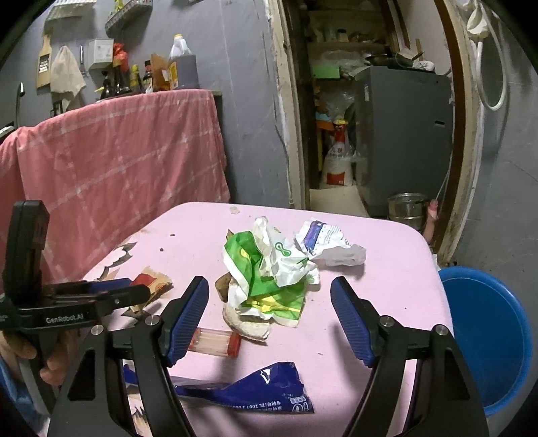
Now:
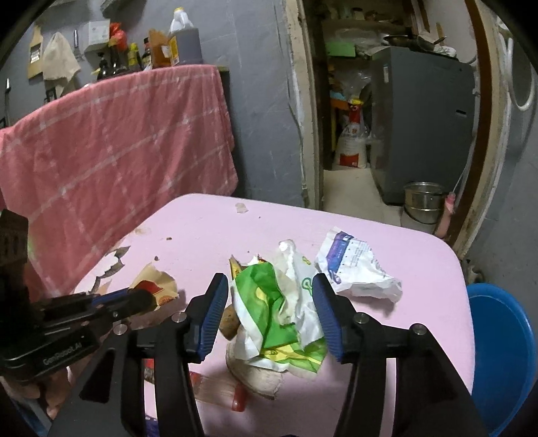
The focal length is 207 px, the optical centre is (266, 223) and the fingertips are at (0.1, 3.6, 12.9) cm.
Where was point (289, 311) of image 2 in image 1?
[267, 268]
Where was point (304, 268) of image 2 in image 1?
[275, 235]
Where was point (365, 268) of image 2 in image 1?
[336, 244]
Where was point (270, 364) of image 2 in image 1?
[257, 312]
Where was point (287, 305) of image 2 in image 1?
[265, 263]
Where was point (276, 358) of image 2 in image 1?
[262, 309]
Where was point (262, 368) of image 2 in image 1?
[252, 317]
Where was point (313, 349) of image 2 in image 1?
[292, 299]
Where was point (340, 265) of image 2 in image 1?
[315, 244]
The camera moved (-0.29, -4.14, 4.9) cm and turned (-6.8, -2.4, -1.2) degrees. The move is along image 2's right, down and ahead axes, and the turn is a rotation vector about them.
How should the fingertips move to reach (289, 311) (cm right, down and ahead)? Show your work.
In image 1: (267, 268)
Lens distortion: too large to triangulate
Depth ~ 11.6 cm
Right of the camera ~ 1.3 cm
Down from the camera ~ 5.3 cm
From the fingertips = (right, down, depth) - fingertips = (1.3, 5.3, 11.6) - (0.1, 3.6, 12.9) = (1.2, 1.7, -1.3) cm
If I closed now, would that point be between the fingertips? maybe
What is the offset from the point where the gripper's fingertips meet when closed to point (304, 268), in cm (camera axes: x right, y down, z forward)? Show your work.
In image 1: (275, 235)
Lens distortion: small
Corrected for the turn = (275, 235) rotated by (6.8, 2.4, 1.2) degrees = (284, 211)
Disparity in y = 211 - 268 = -57 px
Pixels from centre = 211 - 223 = -12 px
Depth = (focal length * move down - pixels from centre * move ahead) / disparity = (207 * (-4.14) - (-12) * 4.9) / (-57) = (-856.98 - (-58.8)) / (-57) = -798.18 / (-57) = 14.0 cm
Right of the camera = (x - centre x) * depth / focal length = (304 - 266) * 14.0 / 207 = 2.6 cm
Down from the camera = (y - centre y) * depth / focal length = (268 - 223) * 14.0 / 207 = 3.0 cm
From the fingertips = (right, down, depth) - fingertips = (2.6, 3.0, 14.0) - (0.1, 3.6, 12.9) = (2.5, -0.6, 1.1) cm
If I closed now, would that point be between the fingertips? maybe
